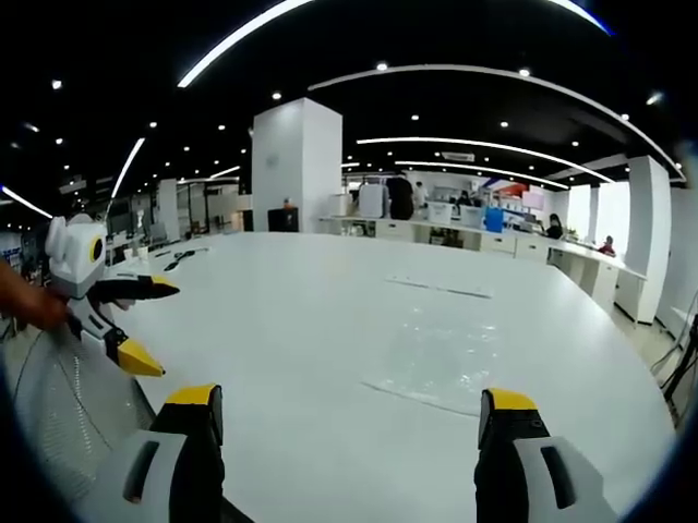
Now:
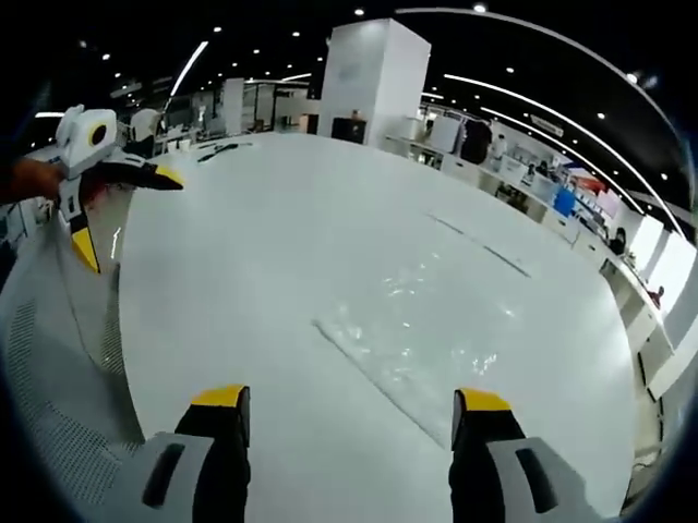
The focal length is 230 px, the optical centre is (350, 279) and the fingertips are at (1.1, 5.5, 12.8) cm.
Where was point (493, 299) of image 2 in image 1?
[474, 325]
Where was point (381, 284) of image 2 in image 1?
[389, 343]
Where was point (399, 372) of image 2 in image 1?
[436, 392]
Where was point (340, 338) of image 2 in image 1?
[386, 386]
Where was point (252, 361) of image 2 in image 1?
[332, 423]
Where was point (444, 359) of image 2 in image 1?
[459, 376]
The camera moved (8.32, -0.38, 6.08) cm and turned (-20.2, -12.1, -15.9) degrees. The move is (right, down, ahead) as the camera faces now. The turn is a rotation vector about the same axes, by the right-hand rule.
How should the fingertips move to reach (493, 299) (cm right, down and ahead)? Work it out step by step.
Same point in image 1: (474, 325)
Lens distortion: too large to triangulate
Depth by eye ≈ 28.8 cm
Right of the camera ≈ 20.9 cm
Down from the camera ≈ 2.9 cm
Offset = (right, down, depth) − fingertips = (20.9, 2.9, 28.8) − (1.1, 5.5, 12.8) = (19.8, -2.6, 16.0) cm
Between the fingers? no
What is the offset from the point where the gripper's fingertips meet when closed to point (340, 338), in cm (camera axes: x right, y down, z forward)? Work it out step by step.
Same point in image 1: (386, 386)
Lens distortion: small
Corrected for the turn = (386, 386) rotated by (20.2, 12.1, 15.9) degrees = (413, 313)
Disparity in x = 413 − 340 = 73 px
Pixels from centre = 413 − 350 = 63 px
Depth = (focal length × move right − pixels from centre × move ahead) / disparity = (230 × 8.32 − 63 × 6.08) / 73 = (1913.6 − 383.04) / 73 = 1530.56 / 73 = 21.0 cm
Right of the camera ≈ -0.9 cm
Down from the camera ≈ 5.6 cm
Offset = (right, down, depth) − fingertips = (-0.9, 5.6, 21.0) − (1.1, 5.5, 12.8) = (-2.0, 0.1, 8.2) cm
Between the fingers? no
